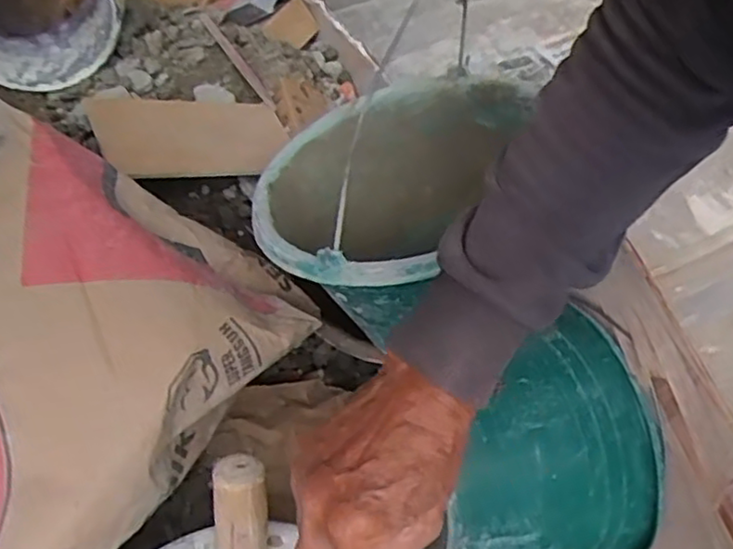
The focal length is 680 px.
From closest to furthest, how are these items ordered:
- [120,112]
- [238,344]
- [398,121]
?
[238,344]
[398,121]
[120,112]

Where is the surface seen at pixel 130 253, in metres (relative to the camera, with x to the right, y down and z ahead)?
(-0.171, -0.015, 0.492)

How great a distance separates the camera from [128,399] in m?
0.459

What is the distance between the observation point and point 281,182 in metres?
0.613

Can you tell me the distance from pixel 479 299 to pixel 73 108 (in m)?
0.671

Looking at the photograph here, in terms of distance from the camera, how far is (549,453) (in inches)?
22.04

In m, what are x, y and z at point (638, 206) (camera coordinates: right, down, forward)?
(0.142, -0.035, 0.354)

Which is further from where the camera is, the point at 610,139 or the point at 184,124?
the point at 184,124

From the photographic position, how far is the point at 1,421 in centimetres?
43.8

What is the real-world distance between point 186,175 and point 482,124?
325mm

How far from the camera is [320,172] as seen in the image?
2.128 feet

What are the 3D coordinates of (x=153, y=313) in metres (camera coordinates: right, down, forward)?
(-0.151, 0.028, 0.483)

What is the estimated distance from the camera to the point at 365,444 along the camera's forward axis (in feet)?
1.084

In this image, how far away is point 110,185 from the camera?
530 millimetres

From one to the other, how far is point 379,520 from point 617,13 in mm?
265

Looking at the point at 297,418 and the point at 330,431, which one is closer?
the point at 330,431

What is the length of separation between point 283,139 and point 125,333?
1.405ft

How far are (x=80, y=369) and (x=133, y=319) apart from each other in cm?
4.8

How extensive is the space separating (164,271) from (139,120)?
0.311 meters

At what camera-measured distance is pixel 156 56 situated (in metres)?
0.830

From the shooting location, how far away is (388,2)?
4.851ft

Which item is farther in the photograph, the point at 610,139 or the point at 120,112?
the point at 120,112

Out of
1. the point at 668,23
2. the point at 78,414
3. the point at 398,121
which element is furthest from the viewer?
the point at 398,121
